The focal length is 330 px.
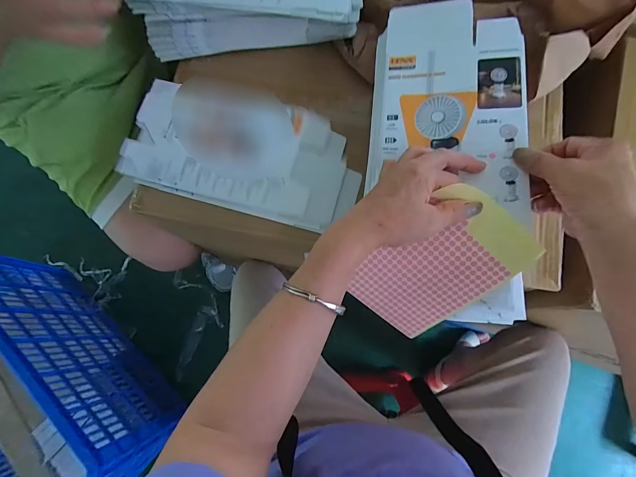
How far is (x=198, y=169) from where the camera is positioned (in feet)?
1.436

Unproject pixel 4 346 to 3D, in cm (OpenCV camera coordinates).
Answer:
(-66.1, 22.7, 69.2)

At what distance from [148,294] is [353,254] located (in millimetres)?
1212

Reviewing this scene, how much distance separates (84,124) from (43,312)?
593mm

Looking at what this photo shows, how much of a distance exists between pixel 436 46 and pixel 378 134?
4.93 inches

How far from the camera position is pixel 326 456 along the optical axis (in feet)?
1.053

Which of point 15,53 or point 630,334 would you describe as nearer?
point 630,334

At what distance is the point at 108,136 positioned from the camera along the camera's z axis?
59.4cm

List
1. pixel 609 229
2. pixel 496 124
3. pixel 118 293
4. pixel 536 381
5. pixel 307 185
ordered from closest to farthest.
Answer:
pixel 609 229 < pixel 496 124 < pixel 307 185 < pixel 536 381 < pixel 118 293

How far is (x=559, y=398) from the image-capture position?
0.501 meters

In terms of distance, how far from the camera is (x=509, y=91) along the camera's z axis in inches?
13.48

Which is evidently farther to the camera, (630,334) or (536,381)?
(536,381)

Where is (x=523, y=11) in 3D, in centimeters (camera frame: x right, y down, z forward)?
(27.4, -30.3, 43.9)

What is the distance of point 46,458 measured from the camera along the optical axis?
2.890 feet

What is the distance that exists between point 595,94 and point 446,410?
49.1 centimetres

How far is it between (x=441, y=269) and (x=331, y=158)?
207mm

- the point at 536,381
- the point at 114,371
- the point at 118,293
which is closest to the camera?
the point at 536,381

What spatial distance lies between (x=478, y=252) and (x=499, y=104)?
16.1 centimetres

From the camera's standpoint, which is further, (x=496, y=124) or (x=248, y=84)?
(x=248, y=84)

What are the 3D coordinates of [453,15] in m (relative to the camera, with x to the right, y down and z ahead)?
(0.159, -0.262, 0.386)

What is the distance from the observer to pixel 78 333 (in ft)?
3.007

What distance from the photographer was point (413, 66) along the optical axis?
38.4 centimetres

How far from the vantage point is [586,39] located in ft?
1.310
